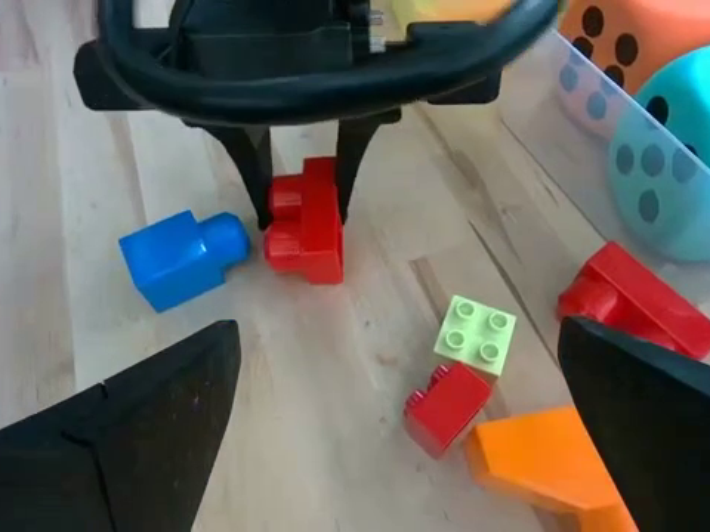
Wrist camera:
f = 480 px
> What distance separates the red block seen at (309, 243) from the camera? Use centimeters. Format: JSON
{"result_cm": 23.6}
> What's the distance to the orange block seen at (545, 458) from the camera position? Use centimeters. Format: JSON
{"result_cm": 18.2}
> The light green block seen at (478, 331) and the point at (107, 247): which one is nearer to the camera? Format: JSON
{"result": "light green block seen at (478, 331)"}
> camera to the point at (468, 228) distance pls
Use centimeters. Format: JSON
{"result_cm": 27.5}
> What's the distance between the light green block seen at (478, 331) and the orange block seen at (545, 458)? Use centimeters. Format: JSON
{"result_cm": 6.1}
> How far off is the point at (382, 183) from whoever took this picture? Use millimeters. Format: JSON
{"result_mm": 293}
